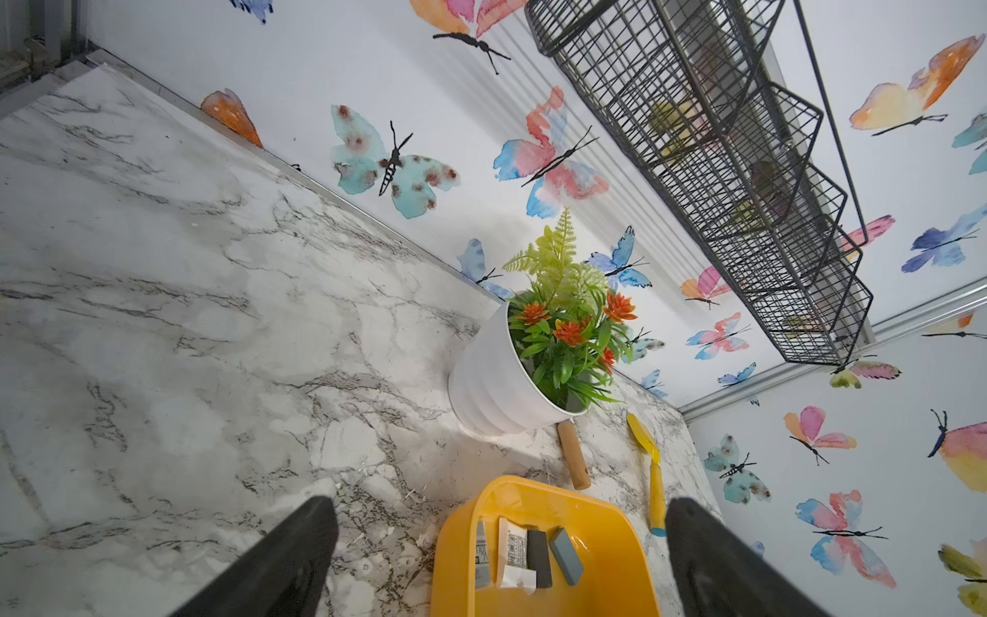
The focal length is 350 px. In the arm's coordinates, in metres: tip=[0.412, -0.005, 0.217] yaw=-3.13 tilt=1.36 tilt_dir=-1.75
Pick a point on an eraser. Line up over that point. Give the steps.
Eraser: pixel (563, 551)
Going straight down, the gripper lands at: (260, 613)
Error right in the image ≈ 0.266 m
Error up in the image ≈ 0.071 m
Image right, in the arm's axes = (cos(yaw), sin(yaw)) = (cos(-3.13), sin(-3.13)) = (-1.000, -0.012)
Image up, in the arm's axes = (-sin(yaw), cos(yaw)) = (0.012, -1.000)
Move = error right × image right + error up × image up = 0.266 × (-1.000, -0.012) + 0.071 × (0.012, -1.000) = (-0.265, -0.074) m
Target = tip + move = (0.412, -0.005) + (-0.265, -0.074) = (0.147, -0.079) m
Length of the move = √((-0.265)² + (-0.074)²) = 0.275 m
Already lined up (within 0.02 m)? 0.275 ≥ 0.02, so no
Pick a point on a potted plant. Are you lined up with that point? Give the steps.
Potted plant: pixel (560, 352)
Going straight down, the gripper lands at: (260, 613)
Error right in the image ≈ 0.135 m
Error up in the image ≈ 0.173 m
Image right, in the arm's axes = (cos(yaw), sin(yaw)) = (cos(-3.13), sin(-3.13)) = (-1.000, -0.012)
Image up, in the arm's axes = (-sin(yaw), cos(yaw)) = (0.012, -1.000)
Move = error right × image right + error up × image up = 0.135 × (-1.000, -0.012) + 0.173 × (0.012, -1.000) = (-0.133, -0.175) m
Target = tip + move = (0.412, -0.005) + (-0.133, -0.175) = (0.279, -0.180) m
Length of the move = √((-0.133)² + (-0.175)²) = 0.220 m
Lined up (within 0.02 m)? 0.220 ≥ 0.02, so no
